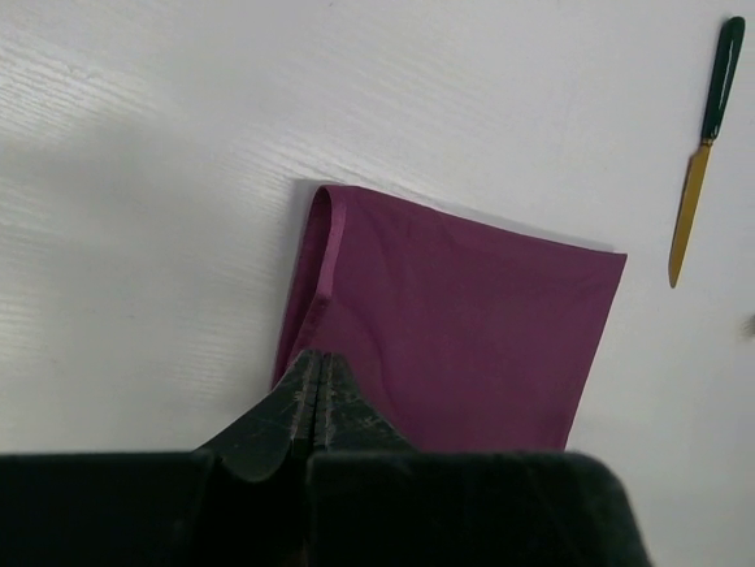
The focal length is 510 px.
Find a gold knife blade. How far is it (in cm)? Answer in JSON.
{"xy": [693, 186], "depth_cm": 38.5}
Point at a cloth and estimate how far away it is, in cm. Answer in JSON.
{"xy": [464, 323], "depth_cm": 32.5}
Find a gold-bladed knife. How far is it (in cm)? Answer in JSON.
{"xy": [730, 40], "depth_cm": 35.0}
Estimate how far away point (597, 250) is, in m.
0.36
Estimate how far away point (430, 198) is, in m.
0.29
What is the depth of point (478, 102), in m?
0.29
